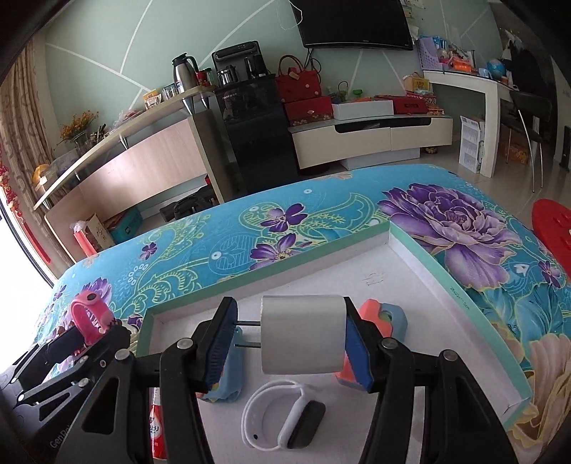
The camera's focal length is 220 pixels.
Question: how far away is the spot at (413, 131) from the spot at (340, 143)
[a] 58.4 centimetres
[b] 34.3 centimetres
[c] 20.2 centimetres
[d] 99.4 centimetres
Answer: a

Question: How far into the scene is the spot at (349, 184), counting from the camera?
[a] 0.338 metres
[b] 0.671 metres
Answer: a

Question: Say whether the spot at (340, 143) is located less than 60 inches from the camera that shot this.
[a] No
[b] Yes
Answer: b

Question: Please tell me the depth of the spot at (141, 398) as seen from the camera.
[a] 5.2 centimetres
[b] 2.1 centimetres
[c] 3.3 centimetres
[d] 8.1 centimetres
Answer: a

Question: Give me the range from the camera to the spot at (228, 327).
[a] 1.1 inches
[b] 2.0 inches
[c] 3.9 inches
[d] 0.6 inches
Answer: c

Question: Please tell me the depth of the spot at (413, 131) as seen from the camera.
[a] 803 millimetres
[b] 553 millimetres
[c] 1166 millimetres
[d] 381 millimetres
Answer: c

